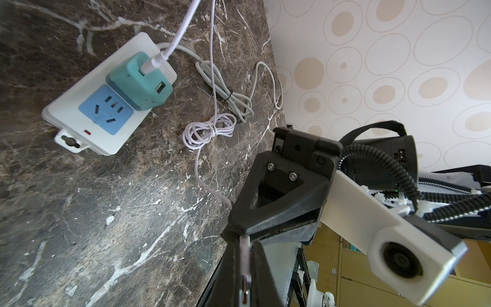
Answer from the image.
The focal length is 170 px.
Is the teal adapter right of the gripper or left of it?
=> left
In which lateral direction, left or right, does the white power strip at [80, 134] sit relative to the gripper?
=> left
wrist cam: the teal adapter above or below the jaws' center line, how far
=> 6.5 cm up
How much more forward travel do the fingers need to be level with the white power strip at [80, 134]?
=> approx. 7.9 cm
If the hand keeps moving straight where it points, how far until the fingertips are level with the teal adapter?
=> approx. 9.9 cm
